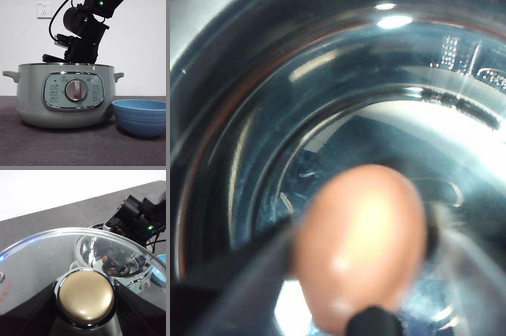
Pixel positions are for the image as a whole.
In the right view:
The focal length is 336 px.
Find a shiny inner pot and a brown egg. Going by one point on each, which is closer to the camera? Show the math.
Shiny inner pot: pixel (236, 89), depth ≈ 13.7 cm
Brown egg: pixel (359, 232), depth ≈ 10.4 cm
Depths: 10.4 < 13.7
Closer to the camera: brown egg
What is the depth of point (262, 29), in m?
0.124
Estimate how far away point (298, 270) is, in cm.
11.0
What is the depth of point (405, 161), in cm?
17.6
